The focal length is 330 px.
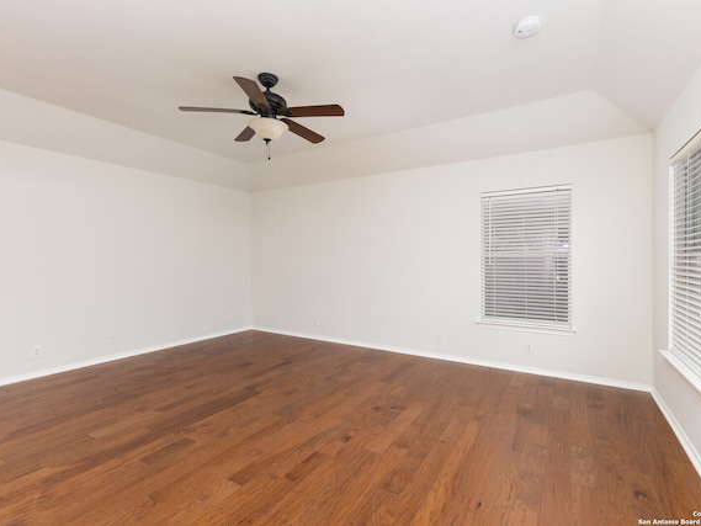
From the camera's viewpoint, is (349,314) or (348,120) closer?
(348,120)

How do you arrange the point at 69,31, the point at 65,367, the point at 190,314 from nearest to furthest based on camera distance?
1. the point at 69,31
2. the point at 65,367
3. the point at 190,314

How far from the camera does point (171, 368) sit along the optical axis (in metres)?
4.22

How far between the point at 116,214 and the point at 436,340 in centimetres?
479

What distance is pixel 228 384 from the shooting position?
3673mm

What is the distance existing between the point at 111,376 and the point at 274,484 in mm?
3032

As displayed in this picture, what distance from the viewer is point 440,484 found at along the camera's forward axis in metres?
2.03

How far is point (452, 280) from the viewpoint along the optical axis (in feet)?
14.8

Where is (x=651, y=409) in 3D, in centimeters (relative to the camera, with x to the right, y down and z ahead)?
(269, 131, 298)

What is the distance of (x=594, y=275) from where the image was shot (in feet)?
12.0

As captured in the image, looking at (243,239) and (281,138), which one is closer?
(281,138)

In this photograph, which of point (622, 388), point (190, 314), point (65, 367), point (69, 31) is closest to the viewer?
point (69, 31)

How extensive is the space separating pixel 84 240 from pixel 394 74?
14.2 feet

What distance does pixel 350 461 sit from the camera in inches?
89.2

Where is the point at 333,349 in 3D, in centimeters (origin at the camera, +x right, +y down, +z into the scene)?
(-26, 132, 511)

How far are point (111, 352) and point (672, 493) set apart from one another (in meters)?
5.79

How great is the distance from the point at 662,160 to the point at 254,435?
4264 millimetres

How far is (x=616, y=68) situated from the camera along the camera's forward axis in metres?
2.62

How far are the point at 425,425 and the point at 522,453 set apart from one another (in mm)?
719

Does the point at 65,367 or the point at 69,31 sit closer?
the point at 69,31

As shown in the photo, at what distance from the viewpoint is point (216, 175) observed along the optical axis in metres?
5.63

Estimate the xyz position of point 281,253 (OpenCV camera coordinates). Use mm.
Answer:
(-1283, -184, 6233)

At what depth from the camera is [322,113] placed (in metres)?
2.77
